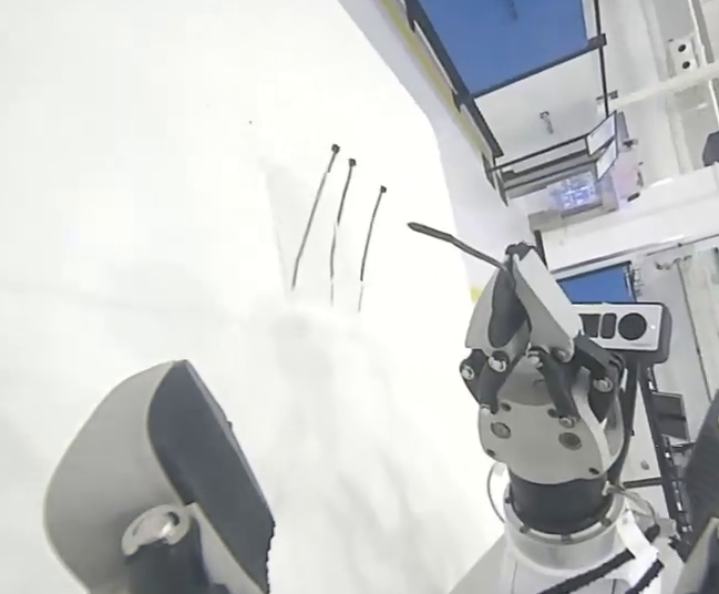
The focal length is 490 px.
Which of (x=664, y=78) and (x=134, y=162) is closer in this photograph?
(x=134, y=162)

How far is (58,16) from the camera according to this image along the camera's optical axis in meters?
0.240

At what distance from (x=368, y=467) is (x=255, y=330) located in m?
0.148

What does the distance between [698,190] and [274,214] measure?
134.17 inches

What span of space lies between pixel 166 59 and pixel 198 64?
0.027 meters

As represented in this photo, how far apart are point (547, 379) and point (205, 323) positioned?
0.179 metres

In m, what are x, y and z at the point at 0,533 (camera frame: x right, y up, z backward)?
(-0.111, -0.077, -0.177)

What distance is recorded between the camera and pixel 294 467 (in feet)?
1.005

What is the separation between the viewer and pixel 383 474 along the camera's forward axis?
0.394m

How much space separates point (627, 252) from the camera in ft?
10.380

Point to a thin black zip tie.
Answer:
(450, 239)

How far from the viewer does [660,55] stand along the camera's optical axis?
354.2 cm

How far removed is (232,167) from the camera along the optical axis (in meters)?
0.321

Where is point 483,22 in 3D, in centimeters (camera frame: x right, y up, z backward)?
(67.2, 140.2, -258.3)

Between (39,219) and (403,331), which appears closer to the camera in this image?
(39,219)

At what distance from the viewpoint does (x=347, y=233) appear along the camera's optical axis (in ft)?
1.440

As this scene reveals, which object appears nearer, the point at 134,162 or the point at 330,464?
the point at 134,162

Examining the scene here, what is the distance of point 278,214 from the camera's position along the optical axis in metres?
0.353
